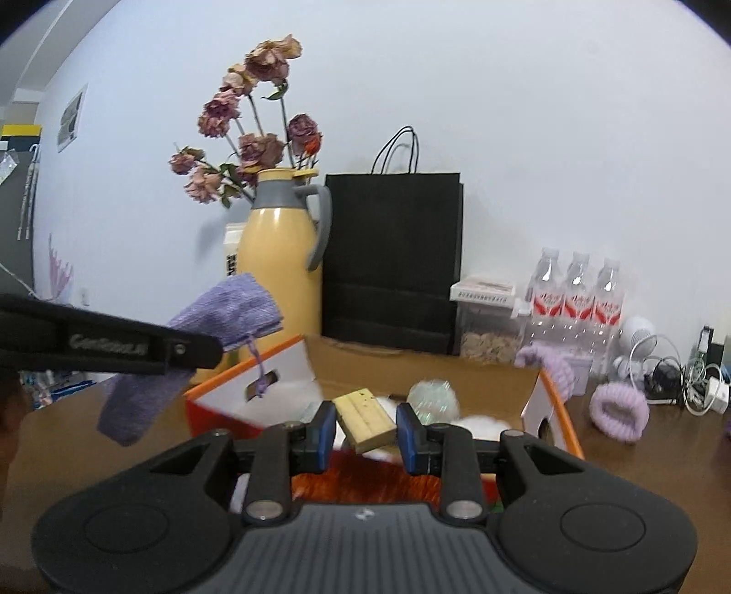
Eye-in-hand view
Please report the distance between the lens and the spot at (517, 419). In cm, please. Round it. 40 centimetres.
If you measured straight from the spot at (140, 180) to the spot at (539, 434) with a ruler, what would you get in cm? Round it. 131 centimetres.
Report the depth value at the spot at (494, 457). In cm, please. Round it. 9 centimetres.
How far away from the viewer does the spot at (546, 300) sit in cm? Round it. 54 centimetres.
